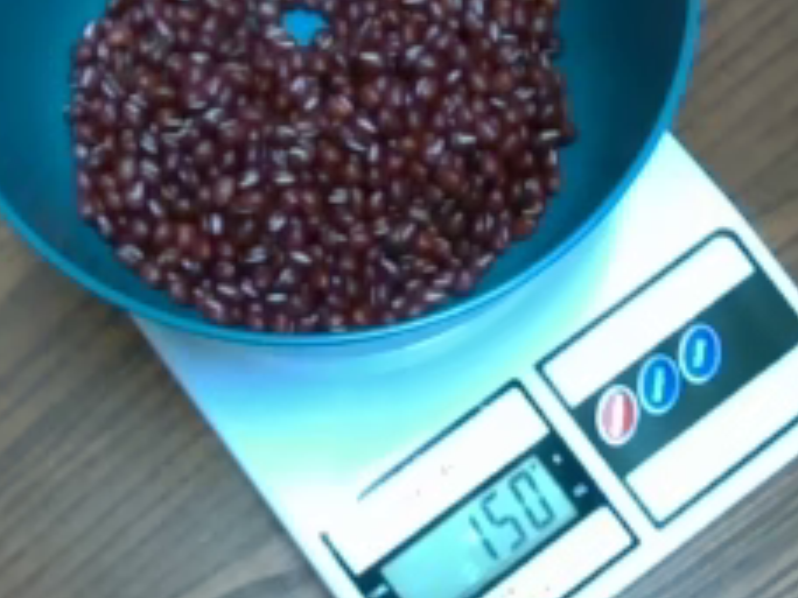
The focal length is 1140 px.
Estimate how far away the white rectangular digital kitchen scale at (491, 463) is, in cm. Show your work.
Actual size ≈ 15.2 cm
Edge pixels: (287, 531), (733, 211)
Apparent size = √((733 − 287)² + (531 − 211)²) = 549 px
Distance from the camera = focal length × actual size / apparent size = 1140 × 15.2 / 549 = 31.6 cm
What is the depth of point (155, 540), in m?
0.324
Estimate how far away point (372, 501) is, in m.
0.304
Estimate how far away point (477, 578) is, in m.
0.302
